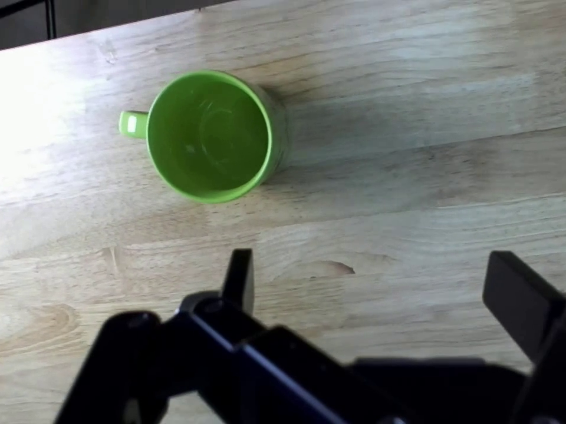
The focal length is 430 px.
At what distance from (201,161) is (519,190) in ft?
0.854

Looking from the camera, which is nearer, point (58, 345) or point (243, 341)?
point (243, 341)

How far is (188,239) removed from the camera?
40.0 cm

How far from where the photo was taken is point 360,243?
1.237 ft

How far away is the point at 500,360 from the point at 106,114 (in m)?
0.413

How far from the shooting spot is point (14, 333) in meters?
0.451

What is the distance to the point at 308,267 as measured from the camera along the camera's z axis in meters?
0.389

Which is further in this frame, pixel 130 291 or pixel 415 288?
pixel 130 291

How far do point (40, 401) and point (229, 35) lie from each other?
0.422 m

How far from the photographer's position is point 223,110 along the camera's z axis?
1.196ft

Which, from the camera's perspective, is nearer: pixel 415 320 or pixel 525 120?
pixel 525 120

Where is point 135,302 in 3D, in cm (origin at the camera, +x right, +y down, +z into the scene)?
(-14.3, 8.9, 42.2)

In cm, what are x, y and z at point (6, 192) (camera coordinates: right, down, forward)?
(-26.4, -1.8, 41.8)

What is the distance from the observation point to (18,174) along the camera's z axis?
41.2cm

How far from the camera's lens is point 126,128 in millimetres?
316

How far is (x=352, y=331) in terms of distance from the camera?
39.5cm

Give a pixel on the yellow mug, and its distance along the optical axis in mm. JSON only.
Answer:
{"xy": [208, 138], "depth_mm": 372}

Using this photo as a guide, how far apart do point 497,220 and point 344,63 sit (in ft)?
0.595
